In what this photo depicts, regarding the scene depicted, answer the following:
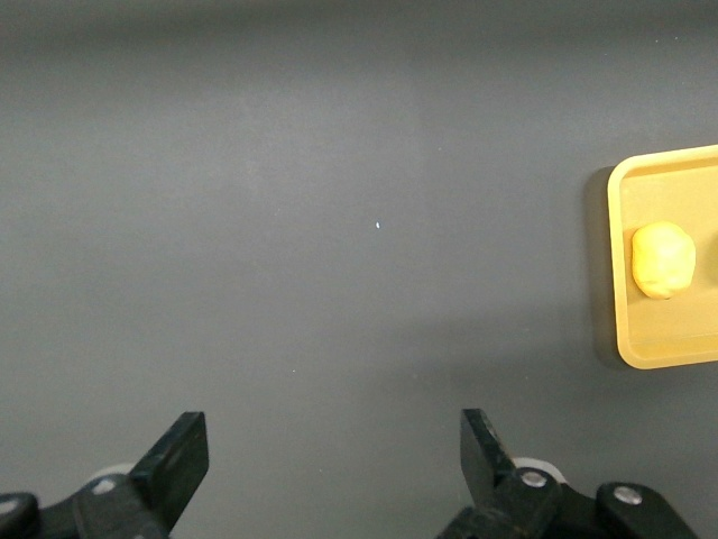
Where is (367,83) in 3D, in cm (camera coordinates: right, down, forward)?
(0.6, -23.5, 53.4)

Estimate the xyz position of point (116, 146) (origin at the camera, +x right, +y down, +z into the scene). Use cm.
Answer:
(-31.2, -16.2, 54.7)

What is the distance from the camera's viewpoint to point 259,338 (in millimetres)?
574

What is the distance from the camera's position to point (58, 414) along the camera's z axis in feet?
1.94

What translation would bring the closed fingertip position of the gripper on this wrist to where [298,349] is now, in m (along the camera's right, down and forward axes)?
(-0.074, 0.037, 0.410)

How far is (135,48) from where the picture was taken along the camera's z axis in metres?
0.53

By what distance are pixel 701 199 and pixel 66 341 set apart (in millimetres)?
842

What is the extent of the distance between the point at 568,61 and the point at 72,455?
83.3 centimetres

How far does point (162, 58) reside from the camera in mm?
534

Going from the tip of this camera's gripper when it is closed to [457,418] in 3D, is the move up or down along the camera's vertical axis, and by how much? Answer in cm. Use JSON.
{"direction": "down", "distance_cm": 13.1}

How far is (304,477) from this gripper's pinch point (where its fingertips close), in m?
0.49

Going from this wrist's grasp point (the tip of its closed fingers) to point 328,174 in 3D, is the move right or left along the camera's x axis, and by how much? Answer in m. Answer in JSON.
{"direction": "left", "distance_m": 0.033}

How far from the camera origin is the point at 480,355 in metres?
0.57

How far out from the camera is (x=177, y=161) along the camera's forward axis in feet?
1.80

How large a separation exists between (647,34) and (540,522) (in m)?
0.63

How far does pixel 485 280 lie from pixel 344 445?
11.43 inches

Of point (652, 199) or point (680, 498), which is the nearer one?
point (652, 199)

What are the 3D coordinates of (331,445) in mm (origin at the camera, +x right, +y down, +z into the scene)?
(-42, 232, 590)

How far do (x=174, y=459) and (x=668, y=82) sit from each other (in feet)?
2.15

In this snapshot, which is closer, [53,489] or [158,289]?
[158,289]

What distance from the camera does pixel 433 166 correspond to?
0.54m

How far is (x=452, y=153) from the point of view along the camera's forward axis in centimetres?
54.2

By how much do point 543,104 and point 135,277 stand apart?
0.56 meters

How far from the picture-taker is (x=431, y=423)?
58.4cm

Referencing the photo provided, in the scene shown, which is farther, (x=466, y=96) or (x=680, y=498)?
(x=680, y=498)
